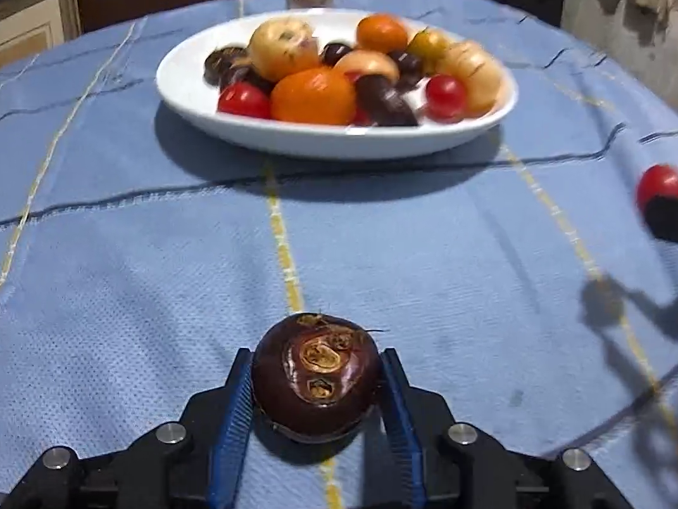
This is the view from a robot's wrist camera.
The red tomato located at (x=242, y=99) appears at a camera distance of 0.190 meters.
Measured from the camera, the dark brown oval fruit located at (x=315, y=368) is 0.108 meters away.
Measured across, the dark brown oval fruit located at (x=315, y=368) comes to 0.038 meters.
